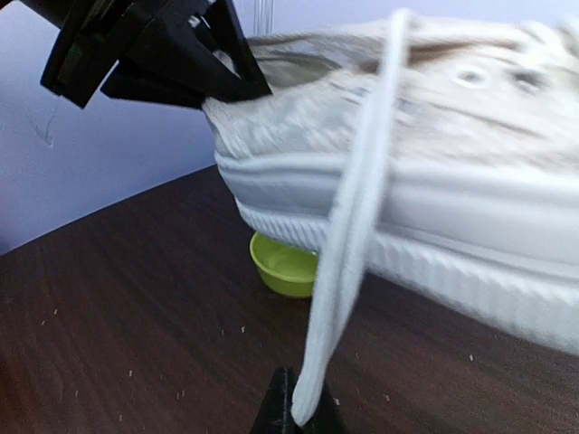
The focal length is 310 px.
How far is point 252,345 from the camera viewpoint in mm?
286

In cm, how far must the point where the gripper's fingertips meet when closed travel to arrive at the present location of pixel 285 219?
5.6

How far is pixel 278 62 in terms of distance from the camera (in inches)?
5.52

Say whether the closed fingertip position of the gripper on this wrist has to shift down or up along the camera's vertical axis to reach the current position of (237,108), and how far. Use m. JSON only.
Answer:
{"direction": "up", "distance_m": 0.098}

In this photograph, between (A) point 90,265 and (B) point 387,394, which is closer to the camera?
(B) point 387,394

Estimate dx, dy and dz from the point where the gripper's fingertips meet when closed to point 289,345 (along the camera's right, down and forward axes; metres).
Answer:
(-0.006, 0.076, 0.197)

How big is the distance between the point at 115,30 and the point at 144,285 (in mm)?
327

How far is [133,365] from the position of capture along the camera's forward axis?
0.248m

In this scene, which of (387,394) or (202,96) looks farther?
(387,394)

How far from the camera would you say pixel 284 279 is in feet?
0.997

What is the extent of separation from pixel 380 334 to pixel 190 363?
7.77 inches

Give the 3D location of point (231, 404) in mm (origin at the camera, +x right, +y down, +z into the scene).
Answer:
(-55, 166, 230)

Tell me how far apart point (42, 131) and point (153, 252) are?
0.303 metres

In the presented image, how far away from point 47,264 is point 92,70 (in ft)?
1.320

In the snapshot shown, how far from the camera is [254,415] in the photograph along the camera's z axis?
0.223 m

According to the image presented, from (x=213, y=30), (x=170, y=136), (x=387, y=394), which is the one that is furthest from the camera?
(x=170, y=136)

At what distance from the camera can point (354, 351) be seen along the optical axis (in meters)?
0.286

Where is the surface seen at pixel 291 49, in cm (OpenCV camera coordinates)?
(-0.1, -7.8, 13.1)

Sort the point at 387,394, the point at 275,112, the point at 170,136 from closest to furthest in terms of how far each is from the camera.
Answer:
the point at 275,112 → the point at 387,394 → the point at 170,136

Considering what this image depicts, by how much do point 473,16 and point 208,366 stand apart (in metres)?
0.634

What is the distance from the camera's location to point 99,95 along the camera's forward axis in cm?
44.5

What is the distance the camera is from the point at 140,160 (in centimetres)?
55.8

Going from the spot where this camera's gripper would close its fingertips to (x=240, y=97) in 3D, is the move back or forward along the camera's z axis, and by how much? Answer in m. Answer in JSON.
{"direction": "forward", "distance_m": 0.036}

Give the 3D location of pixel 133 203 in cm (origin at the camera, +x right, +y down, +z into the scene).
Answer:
(-28.8, -2.0, 50.1)

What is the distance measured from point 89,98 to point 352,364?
0.296 metres

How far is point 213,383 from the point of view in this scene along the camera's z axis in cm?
24.6

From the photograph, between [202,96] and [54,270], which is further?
[54,270]
